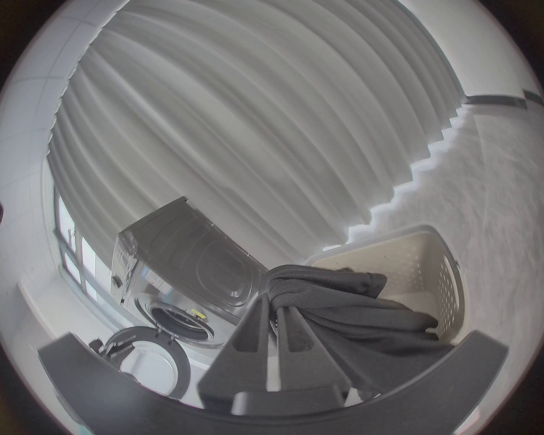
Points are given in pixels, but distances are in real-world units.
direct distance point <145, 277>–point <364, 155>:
41.0 inches
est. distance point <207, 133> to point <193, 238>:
19.7 inches
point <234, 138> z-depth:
24.7 inches
